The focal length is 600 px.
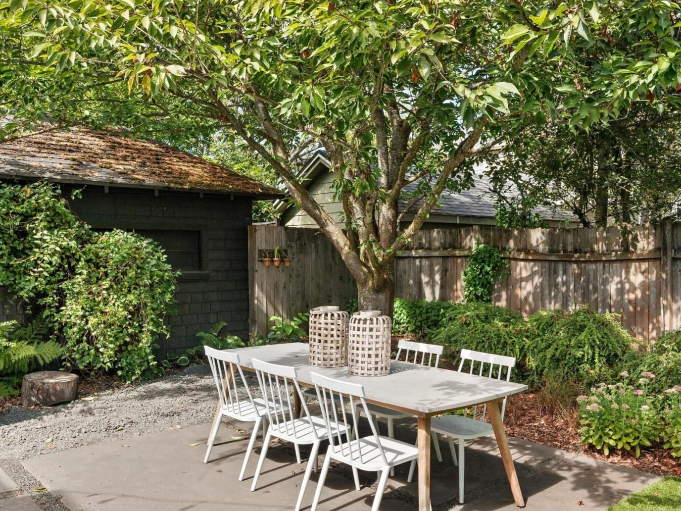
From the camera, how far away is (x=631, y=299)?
753 centimetres

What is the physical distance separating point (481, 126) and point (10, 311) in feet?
19.3

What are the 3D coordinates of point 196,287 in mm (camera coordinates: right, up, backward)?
(-2149, -479, -9012)

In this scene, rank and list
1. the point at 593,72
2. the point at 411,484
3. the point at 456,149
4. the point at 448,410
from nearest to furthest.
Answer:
the point at 448,410, the point at 411,484, the point at 593,72, the point at 456,149

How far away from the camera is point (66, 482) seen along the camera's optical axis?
4.54m

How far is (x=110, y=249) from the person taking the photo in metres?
7.35

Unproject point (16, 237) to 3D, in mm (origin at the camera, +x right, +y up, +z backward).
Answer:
(-3810, 210, -7118)

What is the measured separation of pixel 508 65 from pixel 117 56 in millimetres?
3719

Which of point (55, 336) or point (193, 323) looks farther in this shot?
point (193, 323)

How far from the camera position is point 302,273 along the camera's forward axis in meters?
10.0

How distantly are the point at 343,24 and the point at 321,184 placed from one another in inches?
332

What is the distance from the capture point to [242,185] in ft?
30.8

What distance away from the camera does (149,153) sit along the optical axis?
946cm

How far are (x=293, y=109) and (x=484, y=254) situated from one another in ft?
15.8

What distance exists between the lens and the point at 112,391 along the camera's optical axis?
283 inches

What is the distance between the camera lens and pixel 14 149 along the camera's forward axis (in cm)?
788

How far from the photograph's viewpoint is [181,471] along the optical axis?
4.79 m

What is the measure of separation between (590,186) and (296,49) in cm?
472

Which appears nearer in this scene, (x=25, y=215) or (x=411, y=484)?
(x=411, y=484)

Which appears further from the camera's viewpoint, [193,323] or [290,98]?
[193,323]

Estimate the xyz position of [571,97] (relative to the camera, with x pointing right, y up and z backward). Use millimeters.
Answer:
(1814, 1241, -4748)

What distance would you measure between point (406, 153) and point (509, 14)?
2.22 m

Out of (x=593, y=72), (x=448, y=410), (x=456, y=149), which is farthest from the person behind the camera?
(x=456, y=149)
